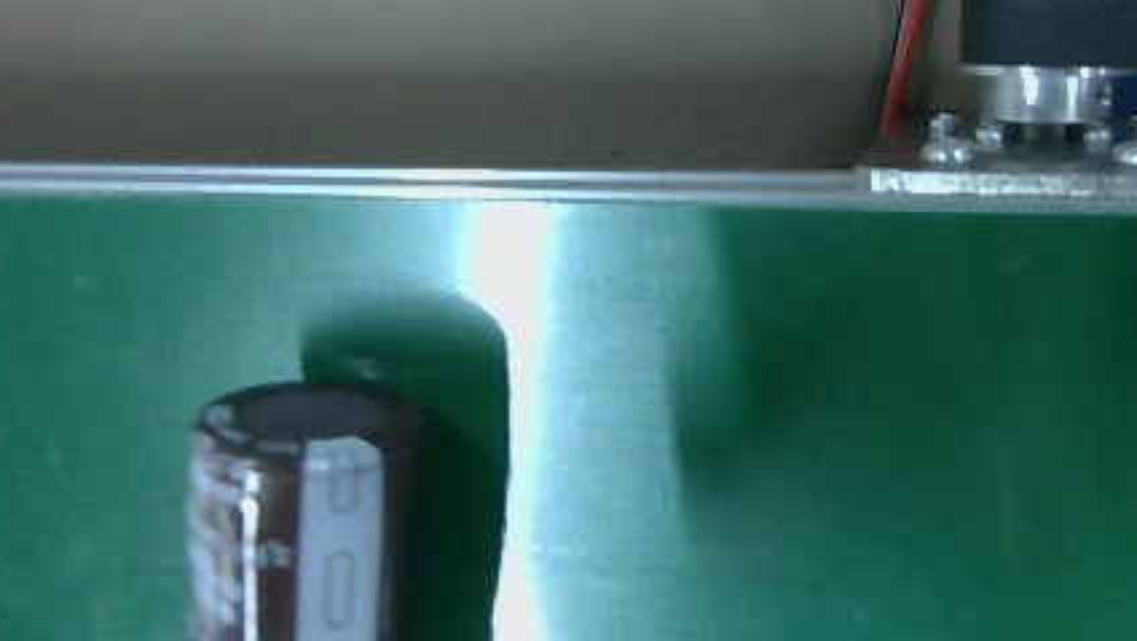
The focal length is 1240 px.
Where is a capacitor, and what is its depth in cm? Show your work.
Pixel: (301, 468)
Edges: (192, 593), (400, 608)
Size in the image = sqrt((400 - 192)^2 + (608 - 593)^2) = 209 px
Actual size ≈ 2.7 cm
Distance from the camera = focal length * actual size / size in the image = 1240 * 2.7 / 209 = 16.0 cm
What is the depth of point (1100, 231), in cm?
15.4
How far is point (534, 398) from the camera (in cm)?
17.5
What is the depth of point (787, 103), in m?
0.23
